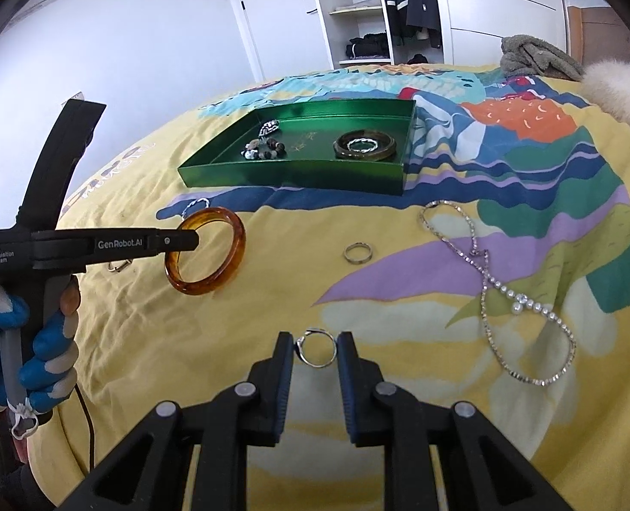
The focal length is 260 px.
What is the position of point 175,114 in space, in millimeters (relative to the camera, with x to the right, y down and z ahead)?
(-1127, -1171, 1702)

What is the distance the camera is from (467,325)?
12.8cm

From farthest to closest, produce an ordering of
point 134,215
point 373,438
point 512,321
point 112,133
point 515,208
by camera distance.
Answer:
1. point 112,133
2. point 134,215
3. point 515,208
4. point 512,321
5. point 373,438

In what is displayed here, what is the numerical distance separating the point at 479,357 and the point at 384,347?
5.4cm

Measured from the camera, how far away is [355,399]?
0.239 feet

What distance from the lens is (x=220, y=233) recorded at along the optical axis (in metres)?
0.247

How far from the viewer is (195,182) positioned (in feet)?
1.083

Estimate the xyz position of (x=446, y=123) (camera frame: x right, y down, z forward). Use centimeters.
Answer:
(18.3, -18.7, 30.2)

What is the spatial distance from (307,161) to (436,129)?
186 mm

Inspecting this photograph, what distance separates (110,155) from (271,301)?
6.516 ft

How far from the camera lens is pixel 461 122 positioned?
0.917 feet

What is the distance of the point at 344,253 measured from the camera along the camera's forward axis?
0.635 feet

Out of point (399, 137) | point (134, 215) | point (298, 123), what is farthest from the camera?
point (298, 123)

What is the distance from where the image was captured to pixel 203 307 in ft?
0.624

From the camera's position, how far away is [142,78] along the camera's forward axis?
1.312 meters

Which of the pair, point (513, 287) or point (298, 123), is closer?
point (513, 287)

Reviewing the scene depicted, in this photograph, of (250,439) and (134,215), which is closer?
(250,439)

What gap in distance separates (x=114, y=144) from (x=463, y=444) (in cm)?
213.1

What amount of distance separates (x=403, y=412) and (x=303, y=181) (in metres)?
0.242

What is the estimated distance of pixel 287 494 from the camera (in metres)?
0.088

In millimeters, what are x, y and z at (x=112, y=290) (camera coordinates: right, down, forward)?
(-236, 37, 237)

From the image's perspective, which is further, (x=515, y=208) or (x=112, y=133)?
(x=112, y=133)

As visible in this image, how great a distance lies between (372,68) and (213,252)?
95.8cm
